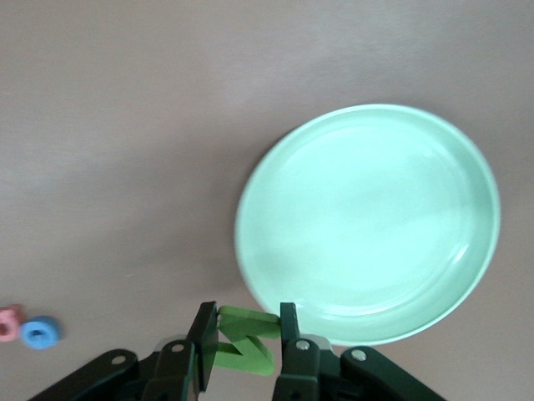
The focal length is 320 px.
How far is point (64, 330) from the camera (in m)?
0.308
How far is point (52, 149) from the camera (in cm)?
25.9
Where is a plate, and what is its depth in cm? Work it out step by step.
Location: (368, 219)
Edges: (263, 159), (473, 286)
Apparent size = √((473 - 263)² + (286 - 159)²) = 245 px
Real size ≈ 19.4 cm
Depth = focal length · real size / apparent size = 320 · 19.4 / 245 = 25.3 cm
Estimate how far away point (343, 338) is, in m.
0.280
